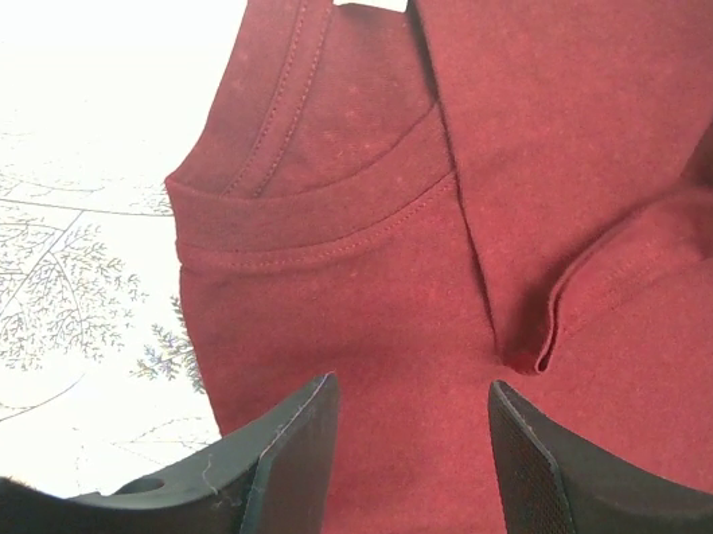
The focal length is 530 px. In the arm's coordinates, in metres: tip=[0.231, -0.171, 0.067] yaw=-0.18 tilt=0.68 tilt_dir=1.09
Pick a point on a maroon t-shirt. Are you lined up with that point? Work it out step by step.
Maroon t-shirt: at (445, 201)
Where the gripper would land, going straight down: (378, 345)
Error right in the image ≈ 0.024 m
Error up in the image ≈ 0.052 m
Image right, in the arm's axes = (cos(yaw), sin(yaw)) = (cos(-0.18), sin(-0.18)) = (0.984, -0.179)
Image up, in the arm's axes = (-sin(yaw), cos(yaw)) = (0.179, 0.984)
Move = error right × image right + error up × image up = 0.024 × (0.984, -0.179) + 0.052 × (0.179, 0.984) = (0.033, 0.047) m
New position = tip + move = (0.231, -0.171) + (0.033, 0.047) = (0.264, -0.124) m
Distance to move = √(0.033² + 0.047²) = 0.057 m
Lined up (within 0.02 m)? 0.057 ≥ 0.02, so no
